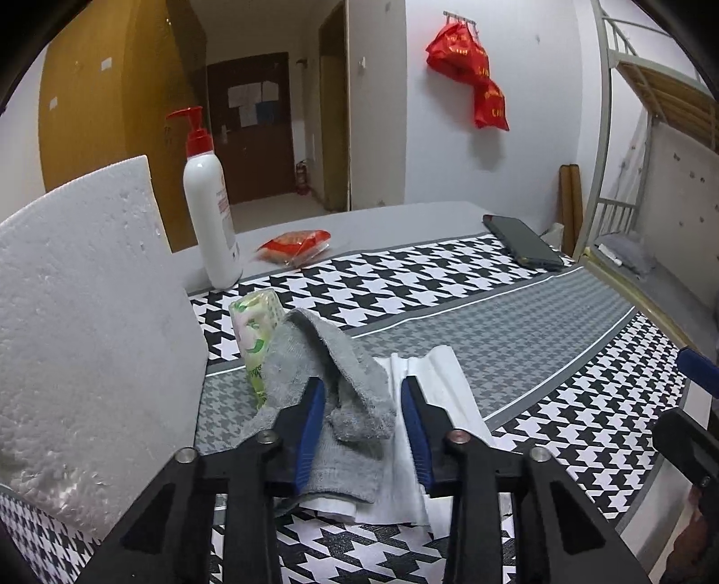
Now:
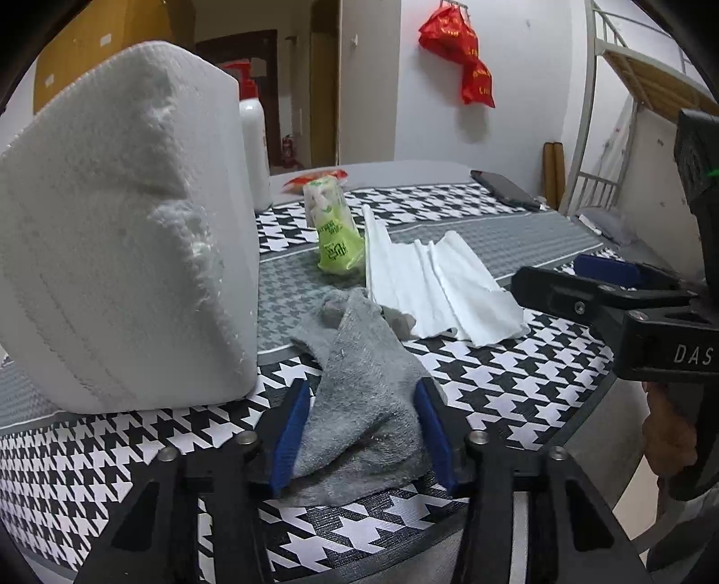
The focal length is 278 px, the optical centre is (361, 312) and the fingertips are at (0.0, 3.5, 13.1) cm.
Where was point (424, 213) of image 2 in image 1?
[418, 293]
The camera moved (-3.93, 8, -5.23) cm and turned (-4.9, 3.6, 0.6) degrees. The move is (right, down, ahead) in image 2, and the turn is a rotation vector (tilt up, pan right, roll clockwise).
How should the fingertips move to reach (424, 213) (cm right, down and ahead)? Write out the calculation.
Same point in image 1: (418, 293)
Lens distortion: too large to triangulate
Estimated depth ≈ 31.7 cm
Right of the camera ≈ 7.7 cm
Down from the camera ≈ -12.1 cm
From the fingertips = (right, down, depth) − fingertips = (7.7, -12.1, 31.7) − (0.0, 3.5, 13.1) = (7.7, -15.6, 18.6) cm
Between the fingers? no
